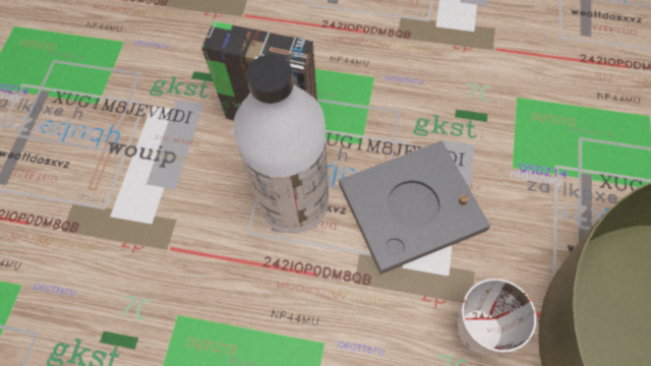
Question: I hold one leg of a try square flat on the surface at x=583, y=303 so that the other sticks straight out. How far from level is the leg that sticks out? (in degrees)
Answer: 90

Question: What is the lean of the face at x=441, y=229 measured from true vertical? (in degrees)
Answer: 90

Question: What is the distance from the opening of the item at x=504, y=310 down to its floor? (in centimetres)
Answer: 7

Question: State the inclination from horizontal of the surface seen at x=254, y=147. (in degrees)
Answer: 63

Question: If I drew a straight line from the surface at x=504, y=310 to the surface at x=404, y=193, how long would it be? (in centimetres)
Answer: 14

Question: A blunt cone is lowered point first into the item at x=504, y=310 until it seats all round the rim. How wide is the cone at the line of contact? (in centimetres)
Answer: 5

